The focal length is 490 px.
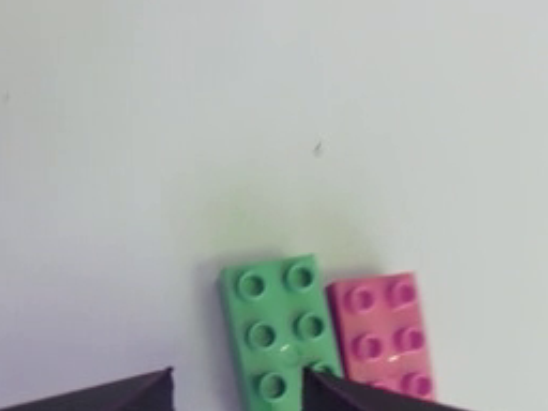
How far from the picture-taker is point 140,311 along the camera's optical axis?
159 mm

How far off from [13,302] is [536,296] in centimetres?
21.5

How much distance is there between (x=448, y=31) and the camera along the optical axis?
0.242 meters

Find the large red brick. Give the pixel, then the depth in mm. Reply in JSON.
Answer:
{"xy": [382, 330], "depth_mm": 155}

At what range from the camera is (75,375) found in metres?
0.146

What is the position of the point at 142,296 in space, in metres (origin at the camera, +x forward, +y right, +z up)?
(0.161, -0.045, -0.031)

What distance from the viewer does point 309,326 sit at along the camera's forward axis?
0.150 meters

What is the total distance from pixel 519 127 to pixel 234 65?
0.147m

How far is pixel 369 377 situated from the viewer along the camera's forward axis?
148 mm

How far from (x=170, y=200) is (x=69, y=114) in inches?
2.17

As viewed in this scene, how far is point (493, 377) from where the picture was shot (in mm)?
178

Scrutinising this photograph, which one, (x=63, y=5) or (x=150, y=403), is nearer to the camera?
(x=150, y=403)

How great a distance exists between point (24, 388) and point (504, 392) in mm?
186

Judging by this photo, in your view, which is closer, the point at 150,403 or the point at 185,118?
the point at 150,403

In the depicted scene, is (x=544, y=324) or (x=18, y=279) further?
(x=544, y=324)

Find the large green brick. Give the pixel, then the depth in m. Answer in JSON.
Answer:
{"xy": [275, 330], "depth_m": 0.144}

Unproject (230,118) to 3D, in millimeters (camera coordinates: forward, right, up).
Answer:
(193, -17, 35)

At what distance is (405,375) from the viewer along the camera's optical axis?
0.492ft

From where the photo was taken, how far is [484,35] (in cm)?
25.0
